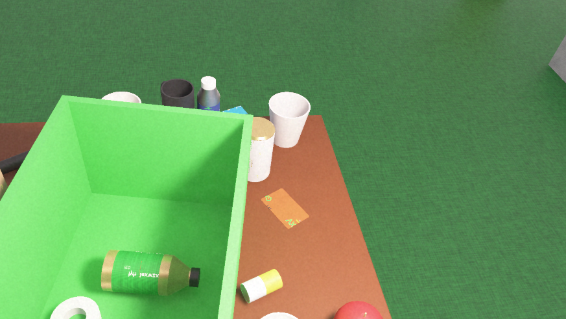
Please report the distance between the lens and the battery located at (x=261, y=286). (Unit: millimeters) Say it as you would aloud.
seven hundred sixty-three millimetres
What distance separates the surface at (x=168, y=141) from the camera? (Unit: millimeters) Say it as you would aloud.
seven hundred ninety-four millimetres
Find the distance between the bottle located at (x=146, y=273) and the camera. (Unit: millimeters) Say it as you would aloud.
seven hundred twenty-two millimetres
